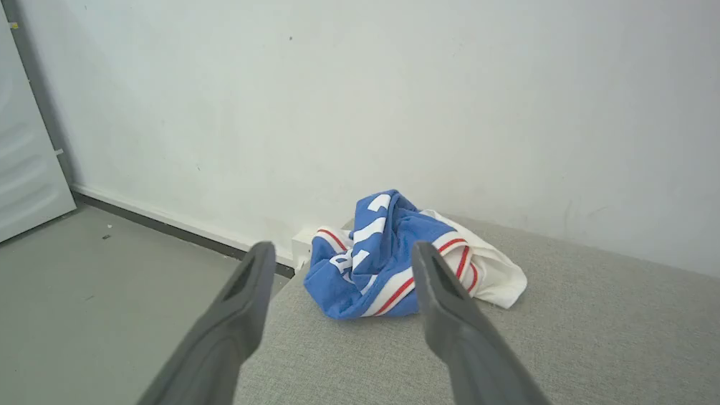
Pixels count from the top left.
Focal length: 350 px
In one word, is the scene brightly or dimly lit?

Brightly

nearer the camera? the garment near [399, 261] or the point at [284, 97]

The garment near [399, 261].

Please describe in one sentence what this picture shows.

A crumpled blue and white cloth with red stripes lies on a grey surface beside a plain white wall, with two dark gripper fingers visible in the foreground.

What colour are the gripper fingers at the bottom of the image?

The gripper fingers are dark grey.

